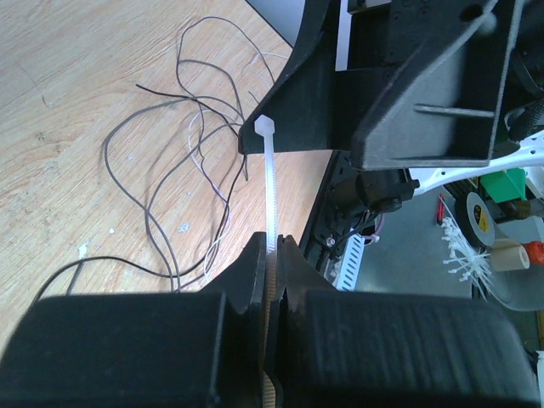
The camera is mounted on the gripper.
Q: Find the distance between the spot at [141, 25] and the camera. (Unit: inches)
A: 18.5in
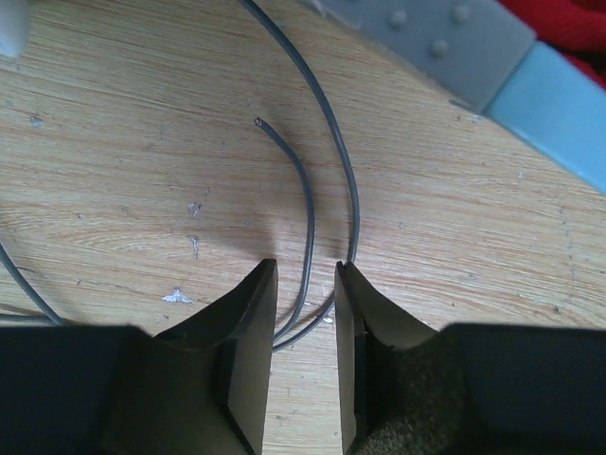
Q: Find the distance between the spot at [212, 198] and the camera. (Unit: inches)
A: 5.5in
